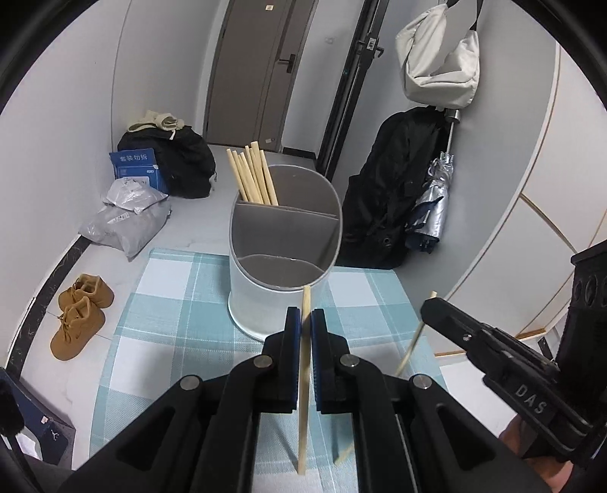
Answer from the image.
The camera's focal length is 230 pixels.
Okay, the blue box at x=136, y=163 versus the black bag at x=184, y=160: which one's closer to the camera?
The blue box
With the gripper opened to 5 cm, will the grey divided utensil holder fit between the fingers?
No
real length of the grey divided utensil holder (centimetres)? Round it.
Roughly 17 cm
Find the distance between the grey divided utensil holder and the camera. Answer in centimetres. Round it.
Roughly 25 cm
